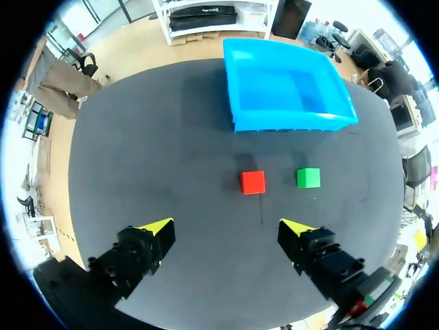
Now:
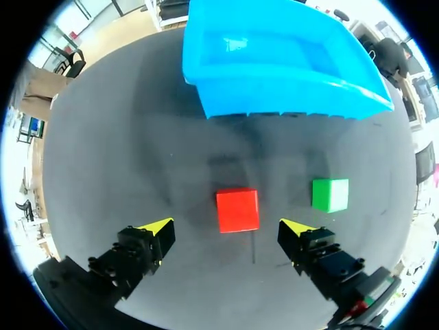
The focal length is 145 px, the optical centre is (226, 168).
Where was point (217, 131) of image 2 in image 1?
[240, 140]
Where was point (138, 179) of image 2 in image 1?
[188, 167]
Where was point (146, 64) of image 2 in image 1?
[187, 89]
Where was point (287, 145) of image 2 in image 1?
[280, 149]
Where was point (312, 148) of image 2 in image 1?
[296, 150]
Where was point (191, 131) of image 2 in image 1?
[225, 139]
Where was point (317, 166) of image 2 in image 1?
[299, 161]
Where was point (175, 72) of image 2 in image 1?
[210, 99]
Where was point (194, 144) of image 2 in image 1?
[226, 146]
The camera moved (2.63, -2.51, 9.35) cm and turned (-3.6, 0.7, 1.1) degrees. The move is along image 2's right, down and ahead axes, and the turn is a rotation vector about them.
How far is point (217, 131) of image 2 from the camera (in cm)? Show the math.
In image 1: (240, 140)
Lens distortion: small
Corrected for the turn = (240, 140) rotated by (3.6, -0.7, -1.1) degrees = (238, 130)
Parallax in x = 238 - 217 = 21 px
Pixels from centre = 238 - 226 = 12 px
Depth = (focal length * move right - pixels from centre * move ahead) / parallax = (145 * 2.63 - 12 * 9.35) / 21 = (381.35 - 112.2) / 21 = 269.15 / 21 = 12.8 cm
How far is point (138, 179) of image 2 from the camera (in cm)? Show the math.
In image 1: (188, 167)
Lens distortion: too large to triangulate
Depth by eye ≈ 12.5 cm
